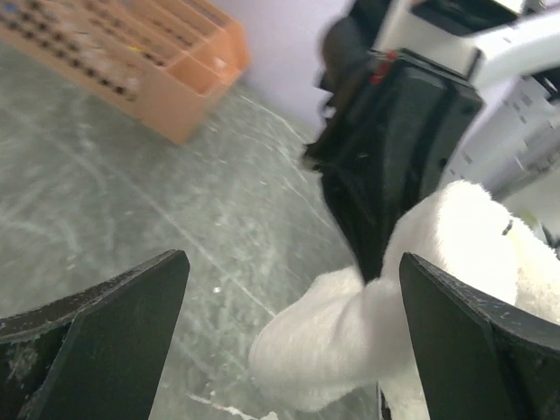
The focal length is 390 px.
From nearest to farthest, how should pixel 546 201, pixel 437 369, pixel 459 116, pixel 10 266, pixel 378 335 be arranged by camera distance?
1. pixel 437 369
2. pixel 378 335
3. pixel 459 116
4. pixel 10 266
5. pixel 546 201

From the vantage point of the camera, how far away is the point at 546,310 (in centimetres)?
17.6

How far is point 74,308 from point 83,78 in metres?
0.534

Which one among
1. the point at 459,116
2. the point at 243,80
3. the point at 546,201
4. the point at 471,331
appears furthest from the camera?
the point at 546,201

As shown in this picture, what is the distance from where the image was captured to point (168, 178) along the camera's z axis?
1.687ft

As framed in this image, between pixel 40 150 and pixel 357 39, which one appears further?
pixel 40 150

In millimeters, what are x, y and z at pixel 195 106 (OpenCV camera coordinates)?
(-111, -138, 526)

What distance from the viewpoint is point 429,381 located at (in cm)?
10.8

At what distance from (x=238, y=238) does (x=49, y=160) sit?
22.9cm

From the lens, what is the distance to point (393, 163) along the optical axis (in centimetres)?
21.3

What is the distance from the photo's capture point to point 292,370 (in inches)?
7.95

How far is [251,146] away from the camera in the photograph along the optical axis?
0.667 meters

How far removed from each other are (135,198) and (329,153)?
0.297 m

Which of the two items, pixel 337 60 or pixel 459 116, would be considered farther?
pixel 337 60

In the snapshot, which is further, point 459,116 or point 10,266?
point 10,266

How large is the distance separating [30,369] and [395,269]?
0.143 m

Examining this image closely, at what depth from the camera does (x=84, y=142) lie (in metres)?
0.483

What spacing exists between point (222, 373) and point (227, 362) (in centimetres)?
1.3

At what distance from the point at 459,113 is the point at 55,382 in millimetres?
212

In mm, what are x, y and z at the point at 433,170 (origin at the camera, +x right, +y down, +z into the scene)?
(88, -23, 219)

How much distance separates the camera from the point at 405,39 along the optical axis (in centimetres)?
20.1

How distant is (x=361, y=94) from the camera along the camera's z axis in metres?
0.218

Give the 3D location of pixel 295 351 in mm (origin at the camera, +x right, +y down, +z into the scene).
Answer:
(9, 74, 203)
